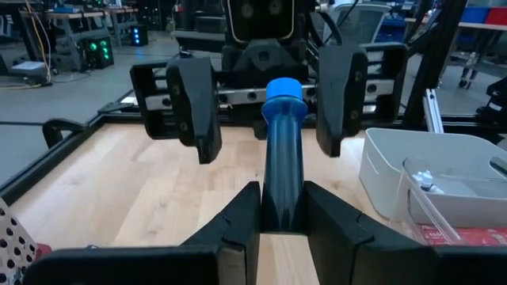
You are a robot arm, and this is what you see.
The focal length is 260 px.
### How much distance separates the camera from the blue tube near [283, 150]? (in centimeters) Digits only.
10.1

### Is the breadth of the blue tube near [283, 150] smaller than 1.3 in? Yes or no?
Yes

